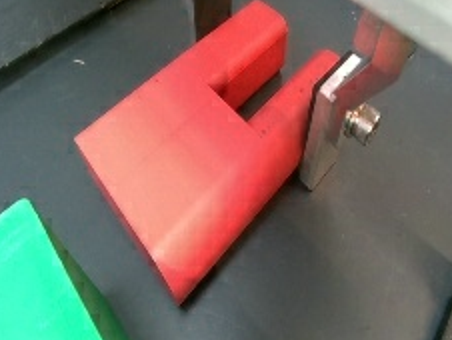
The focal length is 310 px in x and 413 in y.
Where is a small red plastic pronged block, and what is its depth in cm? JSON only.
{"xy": [175, 161], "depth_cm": 11.1}
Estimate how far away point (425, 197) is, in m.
0.131
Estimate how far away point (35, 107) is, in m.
0.160
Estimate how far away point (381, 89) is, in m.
0.108
